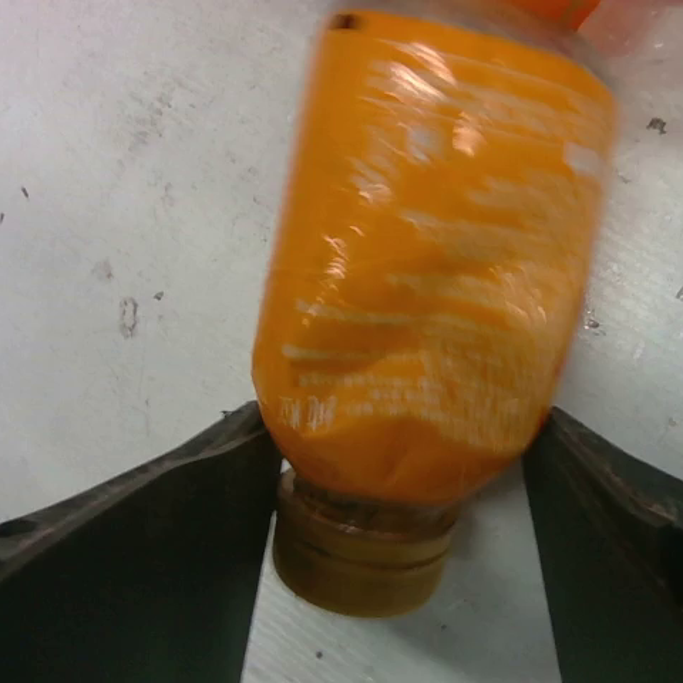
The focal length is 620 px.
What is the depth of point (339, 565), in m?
0.122
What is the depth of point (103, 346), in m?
0.183
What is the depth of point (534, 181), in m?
0.108
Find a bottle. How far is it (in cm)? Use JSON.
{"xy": [424, 288], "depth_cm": 10.7}
